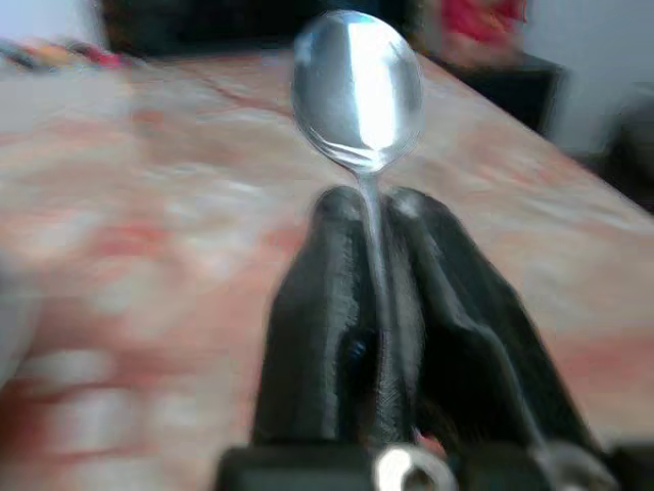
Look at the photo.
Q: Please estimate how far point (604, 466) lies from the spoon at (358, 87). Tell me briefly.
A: Measured point to point, point (604, 466) and the spoon at (358, 87) are 10.1 cm apart.
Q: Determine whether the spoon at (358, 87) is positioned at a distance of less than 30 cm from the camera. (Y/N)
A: Y.
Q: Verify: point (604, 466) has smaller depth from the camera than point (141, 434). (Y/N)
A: Y.
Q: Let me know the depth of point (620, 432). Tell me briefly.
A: In camera coordinates, point (620, 432) has a depth of 15.6 cm.
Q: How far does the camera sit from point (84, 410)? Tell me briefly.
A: The camera is separated from point (84, 410) by 17.1 cm.
